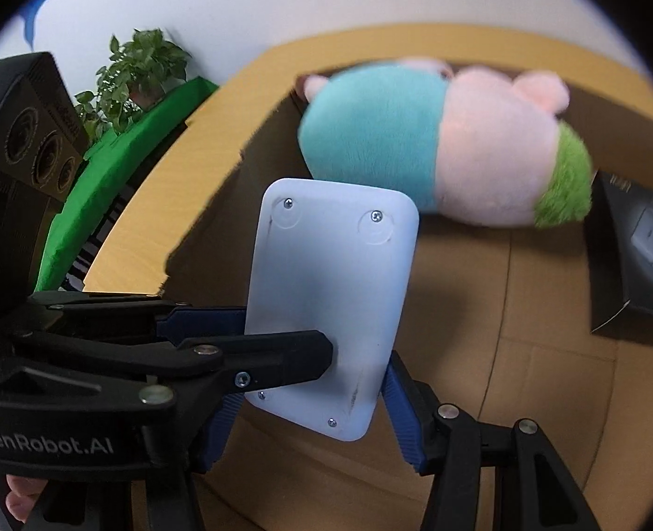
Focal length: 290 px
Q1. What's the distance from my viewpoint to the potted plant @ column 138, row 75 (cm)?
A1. About 66.4 centimeters

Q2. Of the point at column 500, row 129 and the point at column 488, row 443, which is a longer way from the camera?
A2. The point at column 500, row 129

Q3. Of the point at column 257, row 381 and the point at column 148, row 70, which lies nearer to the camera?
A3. The point at column 257, row 381

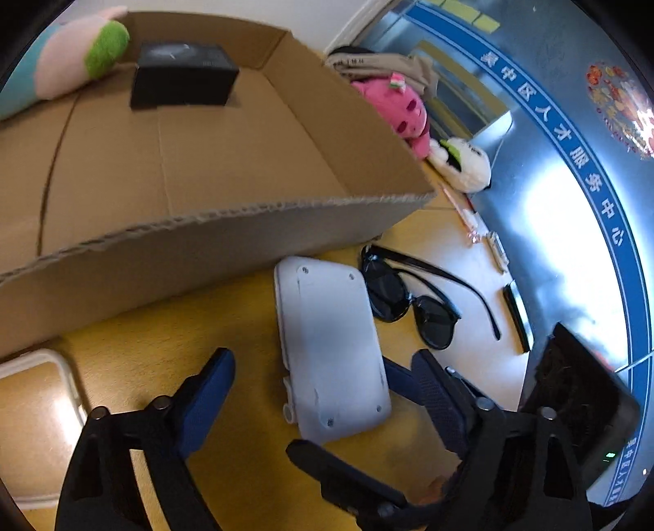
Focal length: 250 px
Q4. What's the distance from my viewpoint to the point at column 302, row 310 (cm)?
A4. About 13.5 centimeters

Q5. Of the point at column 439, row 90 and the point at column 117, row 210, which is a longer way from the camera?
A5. The point at column 439, row 90

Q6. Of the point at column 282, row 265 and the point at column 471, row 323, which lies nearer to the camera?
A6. The point at column 282, row 265

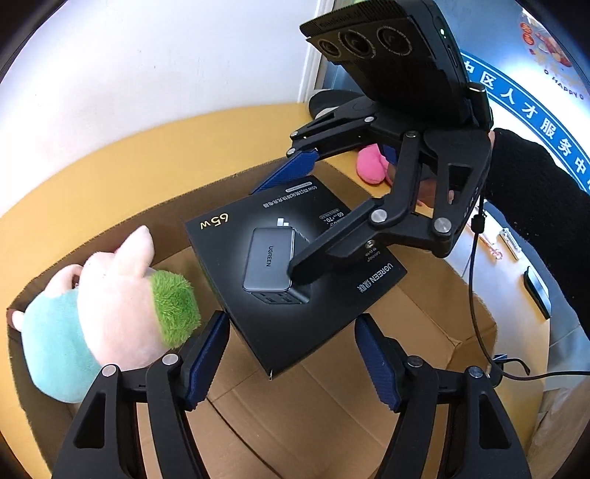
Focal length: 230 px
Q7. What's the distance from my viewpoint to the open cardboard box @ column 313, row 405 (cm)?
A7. About 18.5 centimeters

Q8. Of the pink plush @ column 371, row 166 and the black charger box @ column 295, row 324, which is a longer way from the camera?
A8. The pink plush

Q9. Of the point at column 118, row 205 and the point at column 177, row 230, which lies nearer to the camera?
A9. The point at column 177, row 230

